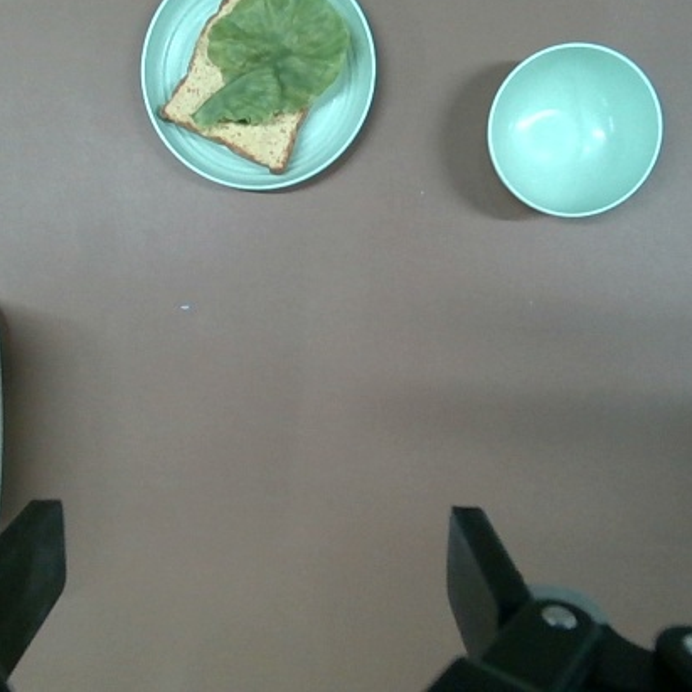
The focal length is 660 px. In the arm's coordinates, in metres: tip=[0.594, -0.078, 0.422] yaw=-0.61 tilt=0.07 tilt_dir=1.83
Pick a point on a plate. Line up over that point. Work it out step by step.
Plate: pixel (329, 132)
Going straight down, the gripper lands at: (314, 345)
Error right in the image ≈ 0.017 m
Error up in the image ≈ 0.185 m
Image right, in the arm's axes = (cos(yaw), sin(yaw)) = (cos(-0.61), sin(-0.61)) = (0.820, -0.573)
Image up, in the arm's axes = (-sin(yaw), cos(yaw)) = (0.573, 0.820)
Move = error right · image right + error up · image up = 0.017 · (0.820, -0.573) + 0.185 · (0.573, 0.820) = (0.120, 0.142) m
Target = tip + move = (0.594, -0.078) + (0.120, 0.142) = (0.714, 0.064) m
Distance to move = √(0.120² + 0.142²) = 0.186 m
Already lined up (within 0.02 m)? 0.186 ≥ 0.02, so no
